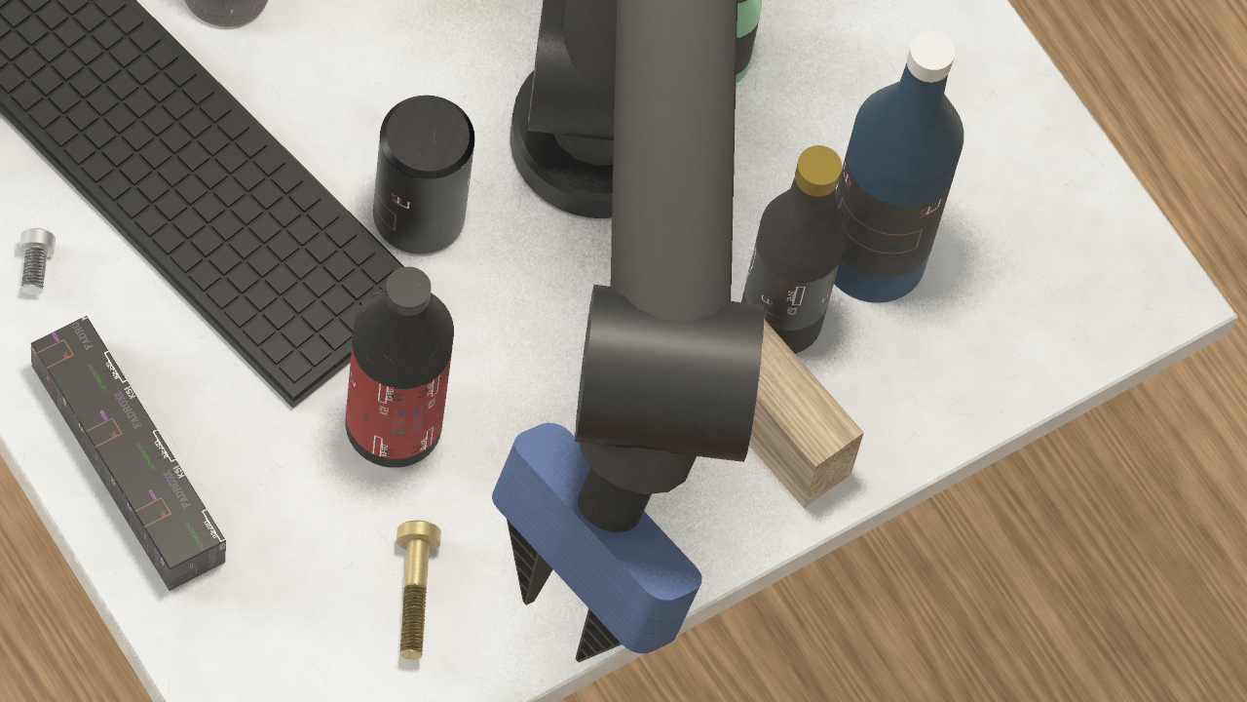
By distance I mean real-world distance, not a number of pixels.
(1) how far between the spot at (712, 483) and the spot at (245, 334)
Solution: 0.34 m.
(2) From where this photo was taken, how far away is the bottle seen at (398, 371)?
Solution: 3.45 m.
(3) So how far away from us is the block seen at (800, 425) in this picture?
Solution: 3.55 m.
